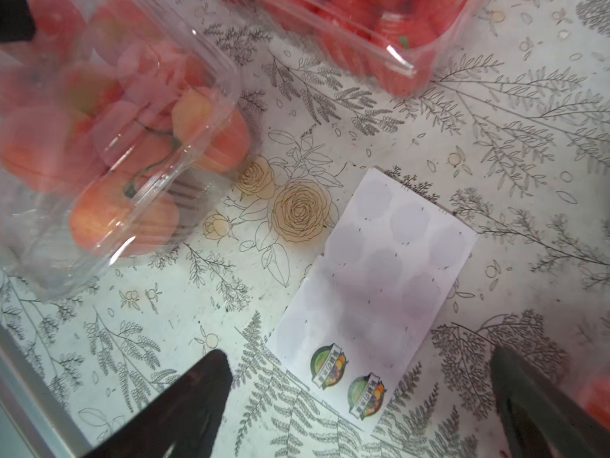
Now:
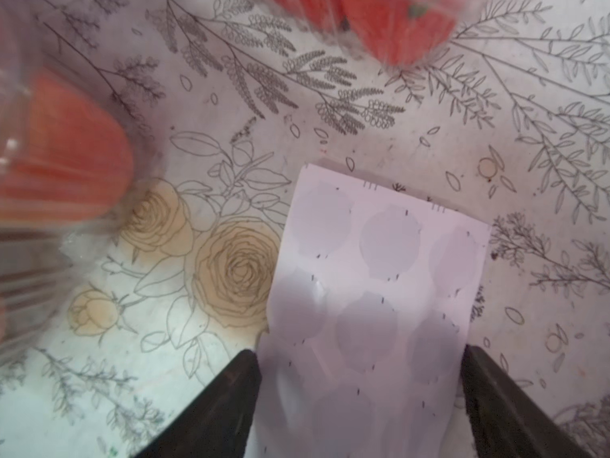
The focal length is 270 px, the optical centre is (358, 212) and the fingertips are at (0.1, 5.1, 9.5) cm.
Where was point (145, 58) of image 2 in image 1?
[259, 90]
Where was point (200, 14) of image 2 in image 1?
[291, 66]
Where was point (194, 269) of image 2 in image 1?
[273, 207]
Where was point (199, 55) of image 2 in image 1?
[288, 88]
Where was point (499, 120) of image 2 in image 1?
[463, 130]
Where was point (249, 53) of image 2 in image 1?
[316, 88]
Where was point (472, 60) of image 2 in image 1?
[449, 94]
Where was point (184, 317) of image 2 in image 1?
[264, 234]
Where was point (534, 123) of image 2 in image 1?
[487, 133]
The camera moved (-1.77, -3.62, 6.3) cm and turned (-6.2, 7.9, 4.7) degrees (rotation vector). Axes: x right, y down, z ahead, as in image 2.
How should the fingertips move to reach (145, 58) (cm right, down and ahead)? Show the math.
Same point in image 1: (259, 90)
Lens distortion: small
Corrected for the turn = (259, 90) rotated by (6.2, -7.9, -4.7) degrees = (194, 54)
Disparity in x = 194 - 145 = 49 px
Pixels from centre = 194 - 358 = -164 px
Depth = (focal length × move right - pixels from centre × move ahead) / disparity = (270 × (-1.77) - (-164) × 6.3) / 49 = (-477.9 - (-1033.2)) / 49 = 555.3 / 49 = 11.3 cm
Right of the camera ≈ -8.9 cm
Down from the camera ≈ -6.0 cm
From the fingertips = (right, down, depth) - fingertips = (-8.9, -6.0, 11.3) - (0.1, 5.1, 9.5) = (-9.0, -11.1, 1.8) cm
Between the fingers? no
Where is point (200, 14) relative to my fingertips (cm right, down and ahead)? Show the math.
Same point in image 1: (291, 66)
Lens distortion: small, but non-square pixels can throw off triangulation
Depth ≈ 11.1 cm
Right of the camera ≈ -6.5 cm
Down from the camera ≈ -7.6 cm
From the fingertips = (right, down, depth) - fingertips = (-6.5, -7.6, 11.1) - (0.1, 5.1, 9.5) = (-6.6, -12.7, 1.6) cm
Between the fingers? no
